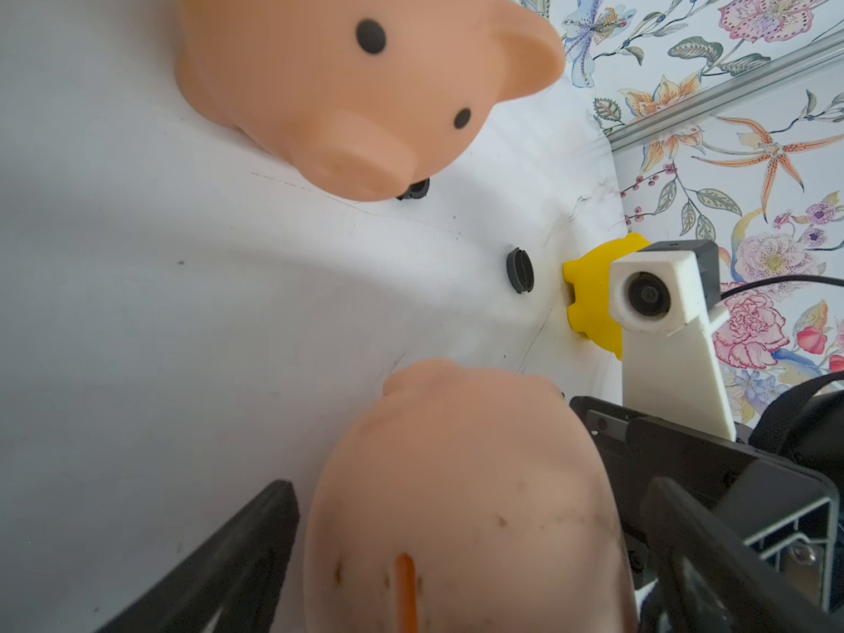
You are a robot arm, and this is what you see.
What's the straight-line gap from fingertip to the peach-pink piggy bank located at column 361, row 65 (millimetres)? Leave out the unit.
107
